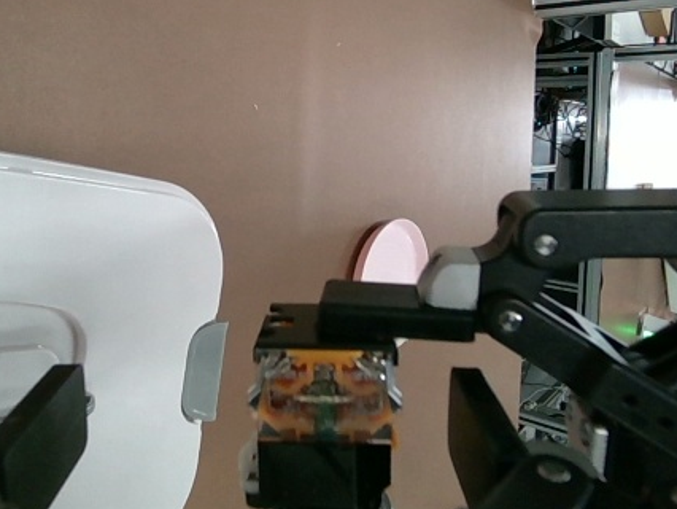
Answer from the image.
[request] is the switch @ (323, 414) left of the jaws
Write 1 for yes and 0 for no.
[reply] 0
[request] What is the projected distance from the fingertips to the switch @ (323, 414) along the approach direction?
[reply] 17 mm.
